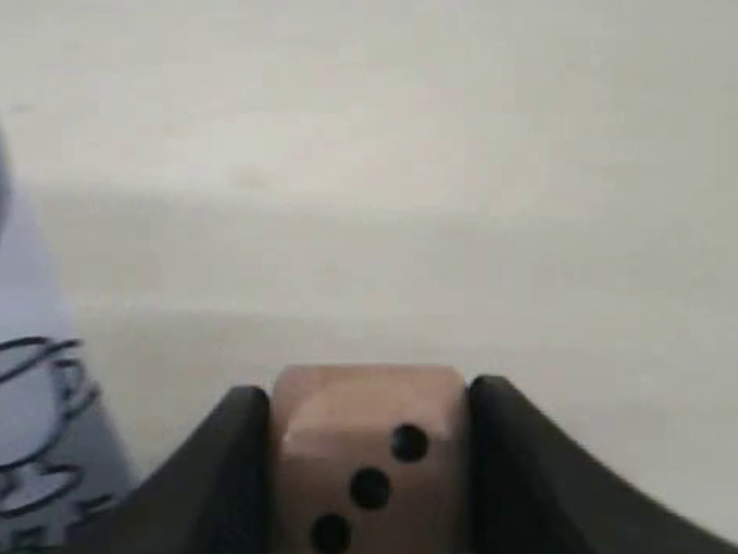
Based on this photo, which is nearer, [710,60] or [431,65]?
[431,65]

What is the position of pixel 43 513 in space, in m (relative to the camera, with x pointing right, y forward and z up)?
(-0.083, 0.198, -0.060)

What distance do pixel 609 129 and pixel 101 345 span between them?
159 mm

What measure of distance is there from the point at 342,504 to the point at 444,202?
0.438 feet

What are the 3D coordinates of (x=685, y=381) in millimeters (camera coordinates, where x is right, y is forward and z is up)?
(100, 254, -33)

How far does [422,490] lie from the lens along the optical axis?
104 millimetres

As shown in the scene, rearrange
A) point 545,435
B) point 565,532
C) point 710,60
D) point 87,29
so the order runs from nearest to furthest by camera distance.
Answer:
1. point 565,532
2. point 545,435
3. point 87,29
4. point 710,60

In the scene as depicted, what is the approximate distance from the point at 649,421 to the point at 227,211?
0.485ft

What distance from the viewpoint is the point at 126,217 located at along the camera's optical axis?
0.648 ft

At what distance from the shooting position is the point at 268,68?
205 millimetres

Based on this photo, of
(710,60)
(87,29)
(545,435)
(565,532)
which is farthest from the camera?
(710,60)

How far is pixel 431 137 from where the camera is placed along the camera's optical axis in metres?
0.22

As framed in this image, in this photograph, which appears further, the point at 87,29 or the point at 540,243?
the point at 540,243

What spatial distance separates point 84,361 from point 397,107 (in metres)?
0.11

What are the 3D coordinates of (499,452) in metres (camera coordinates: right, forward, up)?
(0.016, 0.099, -0.022)

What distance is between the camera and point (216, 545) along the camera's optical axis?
8.2cm

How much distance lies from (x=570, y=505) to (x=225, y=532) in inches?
1.49

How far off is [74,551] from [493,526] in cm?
5.5

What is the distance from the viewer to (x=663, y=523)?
76 mm

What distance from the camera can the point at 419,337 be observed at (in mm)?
225

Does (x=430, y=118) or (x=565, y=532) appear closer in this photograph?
(x=565, y=532)

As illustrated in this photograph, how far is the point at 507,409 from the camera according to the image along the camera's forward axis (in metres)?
0.10

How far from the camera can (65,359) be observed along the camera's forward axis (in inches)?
7.73
